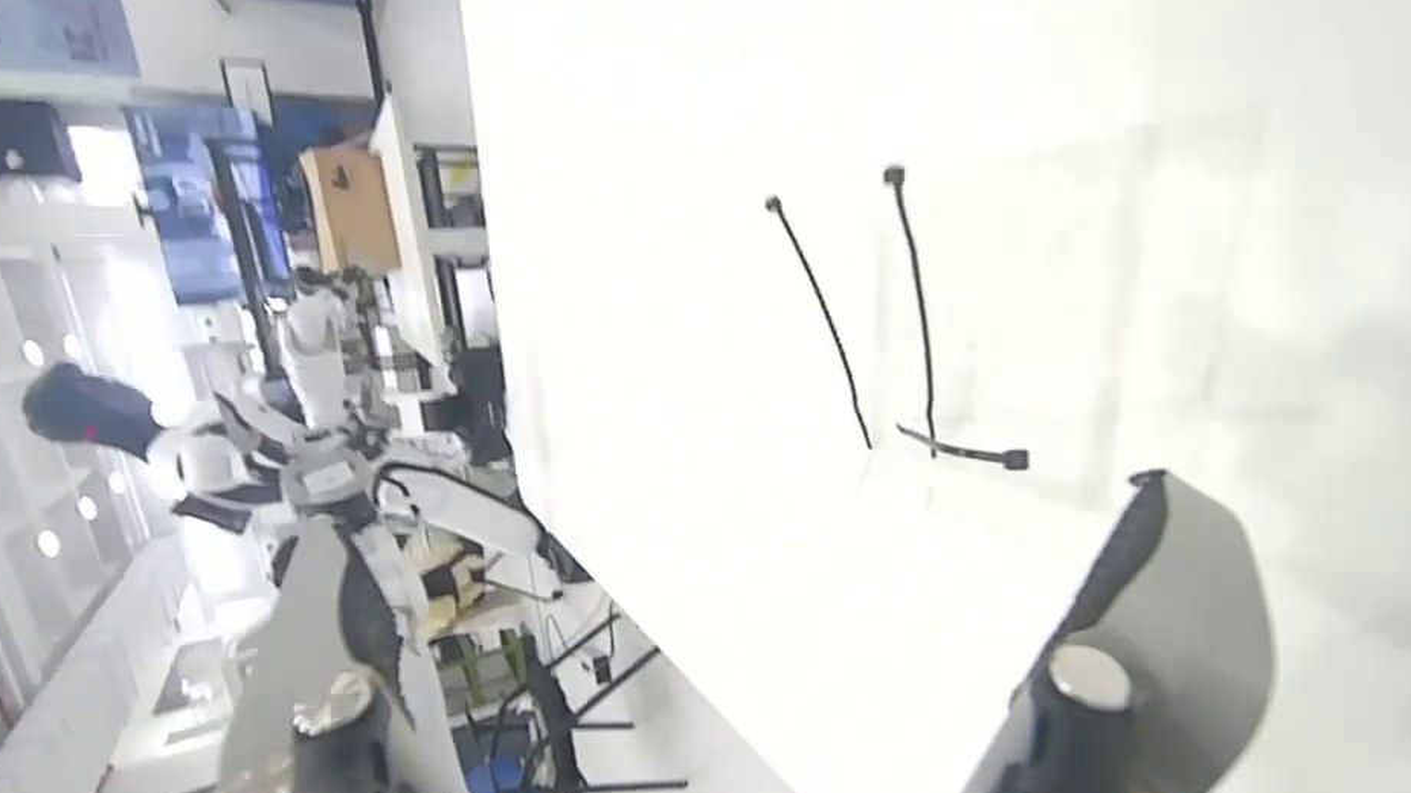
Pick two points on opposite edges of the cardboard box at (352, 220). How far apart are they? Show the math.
Physical size ≈ 33.6 cm
Edges: (338, 145), (362, 269)
Apparent size = √((362 − 338)² + (269 − 145)²) = 126 px
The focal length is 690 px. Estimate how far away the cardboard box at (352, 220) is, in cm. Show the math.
Distance = focal length × physical size ÷ apparent size = 690 × 33.6 ÷ 126 = 184.0 cm
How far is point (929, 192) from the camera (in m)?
0.219
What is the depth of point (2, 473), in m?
4.142
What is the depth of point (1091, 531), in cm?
18.9
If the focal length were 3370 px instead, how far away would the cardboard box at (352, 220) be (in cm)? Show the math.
Distance = focal length × physical size ÷ apparent size = 3370 × 33.6 ÷ 126 = 898.7 cm
